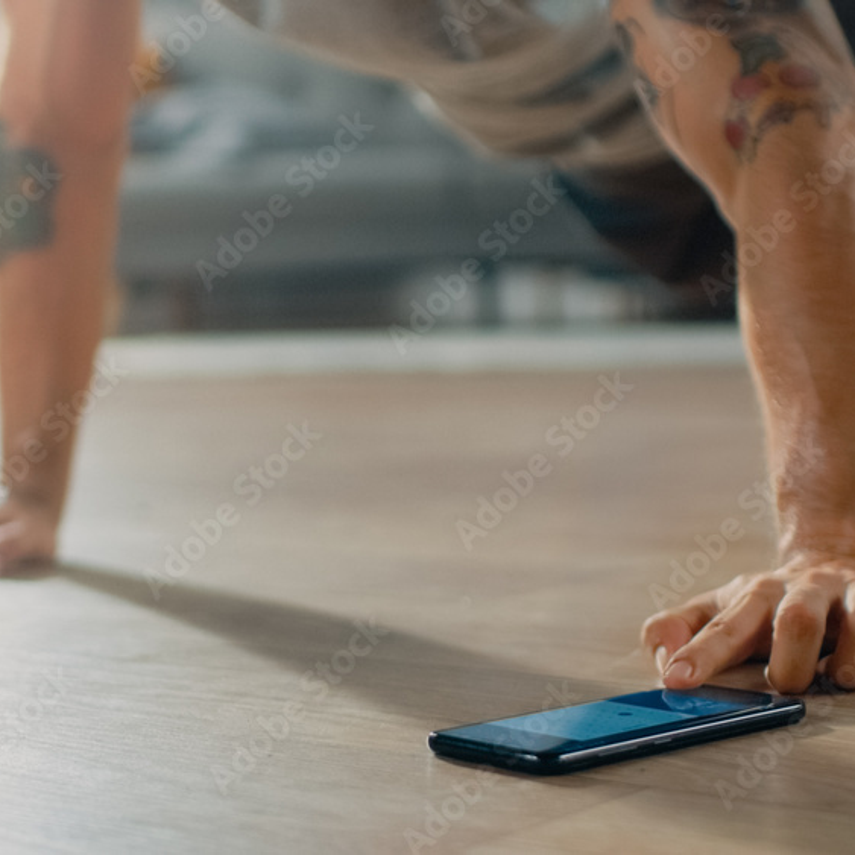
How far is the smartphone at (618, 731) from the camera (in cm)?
58.5
